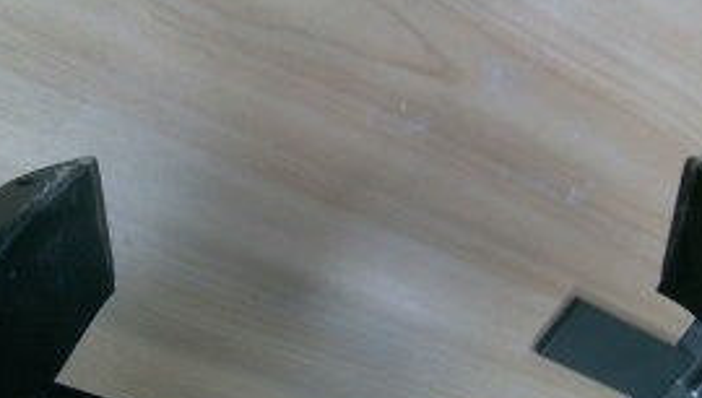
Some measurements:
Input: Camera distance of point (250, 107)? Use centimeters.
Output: 13cm.
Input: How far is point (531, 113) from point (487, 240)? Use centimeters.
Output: 3cm.
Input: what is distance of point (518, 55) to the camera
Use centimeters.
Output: 13cm.
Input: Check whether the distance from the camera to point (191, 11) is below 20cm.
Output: Yes.
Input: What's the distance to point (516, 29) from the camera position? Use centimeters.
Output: 13cm.
